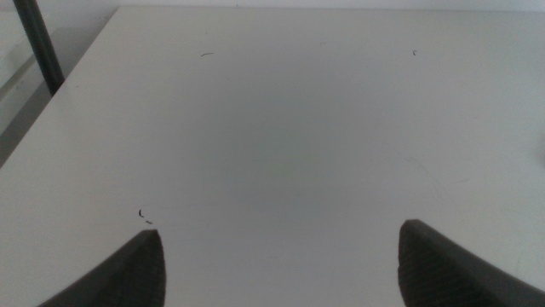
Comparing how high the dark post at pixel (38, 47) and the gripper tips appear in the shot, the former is higher.
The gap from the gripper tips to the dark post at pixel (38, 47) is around 0.387 meters.
